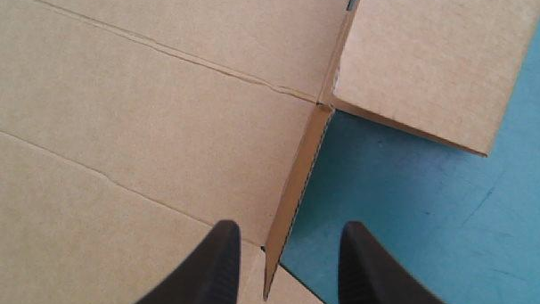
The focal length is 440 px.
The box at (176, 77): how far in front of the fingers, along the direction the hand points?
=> 19.0 centimetres
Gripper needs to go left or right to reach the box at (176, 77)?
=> Left
